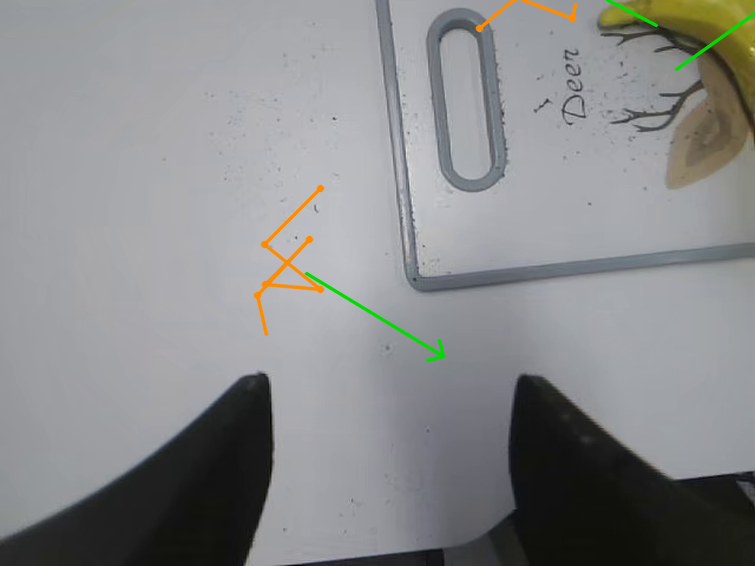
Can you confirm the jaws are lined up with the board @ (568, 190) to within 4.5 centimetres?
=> No
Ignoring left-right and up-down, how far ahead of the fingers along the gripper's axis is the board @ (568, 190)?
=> 24.4 centimetres
